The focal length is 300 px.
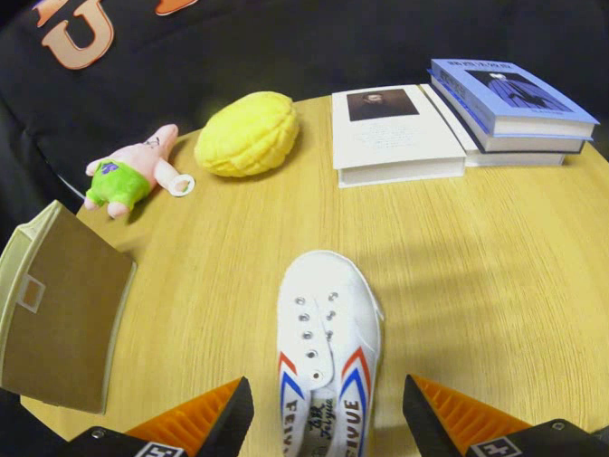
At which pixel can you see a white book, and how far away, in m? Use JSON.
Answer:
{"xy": [393, 134], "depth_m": 0.378}

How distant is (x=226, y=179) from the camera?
481mm

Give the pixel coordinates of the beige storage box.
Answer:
[52, 318]

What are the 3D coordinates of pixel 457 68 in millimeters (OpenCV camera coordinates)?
(241, -317, 376)

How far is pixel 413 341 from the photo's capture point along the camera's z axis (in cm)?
22.4

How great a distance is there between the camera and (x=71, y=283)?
0.920 ft

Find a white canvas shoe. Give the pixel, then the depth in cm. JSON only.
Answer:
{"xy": [326, 358], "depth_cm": 19.0}

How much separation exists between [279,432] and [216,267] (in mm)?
229

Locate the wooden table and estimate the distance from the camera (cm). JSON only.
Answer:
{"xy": [518, 286], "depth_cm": 22.4}

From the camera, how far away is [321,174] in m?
0.414

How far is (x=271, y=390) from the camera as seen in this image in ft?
0.749

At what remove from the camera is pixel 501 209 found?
0.287 m

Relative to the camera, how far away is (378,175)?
360 millimetres

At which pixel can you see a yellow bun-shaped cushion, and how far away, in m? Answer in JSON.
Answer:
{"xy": [248, 134], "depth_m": 0.388}

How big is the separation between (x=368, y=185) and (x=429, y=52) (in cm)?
45.0

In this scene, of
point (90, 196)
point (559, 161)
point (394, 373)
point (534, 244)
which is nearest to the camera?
point (394, 373)

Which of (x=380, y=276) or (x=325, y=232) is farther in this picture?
(x=325, y=232)

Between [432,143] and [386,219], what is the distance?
137 millimetres

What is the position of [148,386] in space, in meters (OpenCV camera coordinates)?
(-0.186, 0.200, 0.260)

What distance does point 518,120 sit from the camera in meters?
0.257

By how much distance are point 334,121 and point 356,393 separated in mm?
424

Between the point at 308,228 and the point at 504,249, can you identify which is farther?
the point at 308,228
